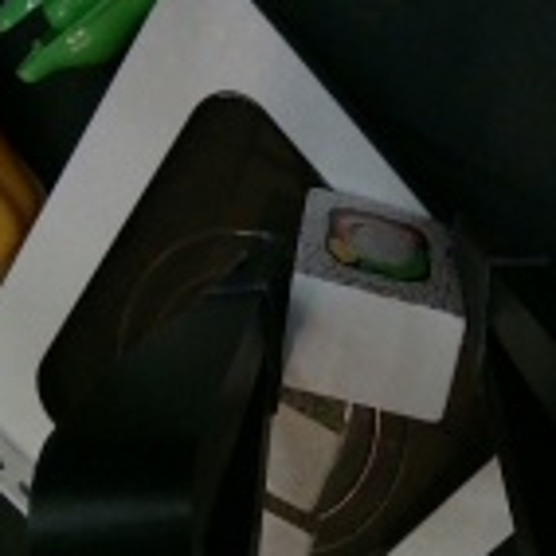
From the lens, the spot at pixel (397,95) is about 180 mm away.
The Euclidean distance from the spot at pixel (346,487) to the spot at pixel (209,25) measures 114 mm.
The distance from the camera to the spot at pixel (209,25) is 150 mm.
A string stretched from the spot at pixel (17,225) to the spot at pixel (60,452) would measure 130 mm.
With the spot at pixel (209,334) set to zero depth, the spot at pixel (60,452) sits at -23 mm.
